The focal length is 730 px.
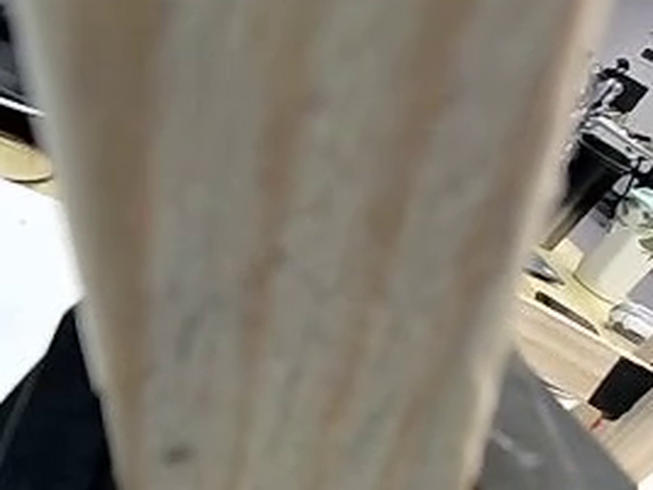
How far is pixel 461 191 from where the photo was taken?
0.147 ft

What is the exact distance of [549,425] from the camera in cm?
6.6

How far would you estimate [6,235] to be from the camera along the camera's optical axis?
377 mm

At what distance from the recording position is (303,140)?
4.3 centimetres

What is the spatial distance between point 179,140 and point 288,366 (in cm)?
1.8

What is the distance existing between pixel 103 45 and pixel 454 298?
0.026 metres

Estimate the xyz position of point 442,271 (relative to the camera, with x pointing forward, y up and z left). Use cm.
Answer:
(4.7, -0.2, -0.7)

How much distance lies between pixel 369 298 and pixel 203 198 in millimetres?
13

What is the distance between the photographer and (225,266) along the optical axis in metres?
0.046

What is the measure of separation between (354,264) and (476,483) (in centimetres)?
2.4

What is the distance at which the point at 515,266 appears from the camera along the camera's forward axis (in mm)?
48

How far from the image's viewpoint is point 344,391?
52mm

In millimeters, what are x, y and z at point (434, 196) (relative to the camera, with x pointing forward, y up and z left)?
(45, 3, -6)

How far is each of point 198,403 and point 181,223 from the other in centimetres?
1.4

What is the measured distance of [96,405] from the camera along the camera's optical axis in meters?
0.065

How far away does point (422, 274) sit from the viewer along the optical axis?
48 mm

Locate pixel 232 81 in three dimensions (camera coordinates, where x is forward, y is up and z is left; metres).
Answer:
(0.041, 0.009, 0.005)
